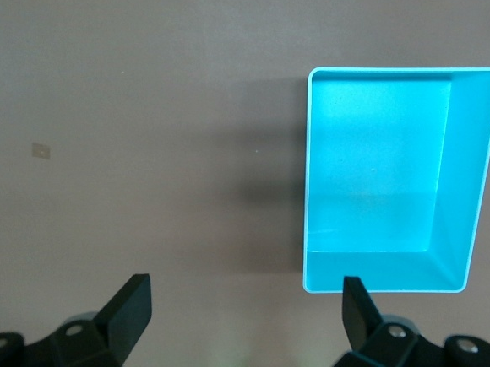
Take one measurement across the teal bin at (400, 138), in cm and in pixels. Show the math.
True size: about 25.1 cm
Edge pixels: (306, 178), (484, 181)
Apparent size = sqrt((484 - 306)^2 + (181 - 178)^2) = 178 px
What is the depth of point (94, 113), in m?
0.513
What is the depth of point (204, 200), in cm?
55.1
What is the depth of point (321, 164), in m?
0.533
